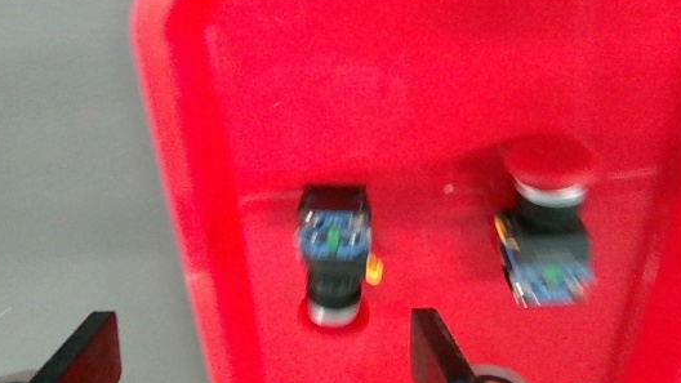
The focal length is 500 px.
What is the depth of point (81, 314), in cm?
31.4
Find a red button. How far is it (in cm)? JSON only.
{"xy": [544, 161], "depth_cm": 22.3}
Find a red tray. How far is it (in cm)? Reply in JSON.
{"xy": [375, 58], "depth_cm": 22.2}
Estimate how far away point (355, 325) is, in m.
0.254
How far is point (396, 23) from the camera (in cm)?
21.5
